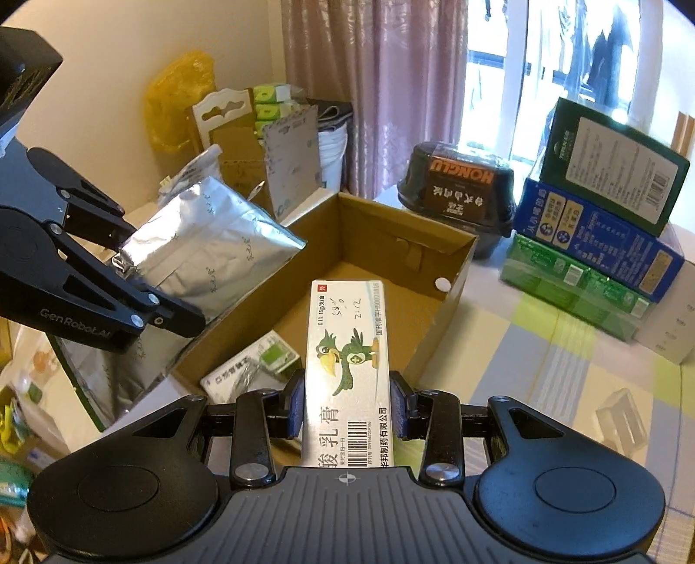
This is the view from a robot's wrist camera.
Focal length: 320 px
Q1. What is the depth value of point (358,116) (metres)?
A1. 1.424 metres or so.

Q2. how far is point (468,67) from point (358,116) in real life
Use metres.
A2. 0.598 metres or so.

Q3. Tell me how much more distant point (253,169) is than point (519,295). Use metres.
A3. 0.584 metres, approximately.

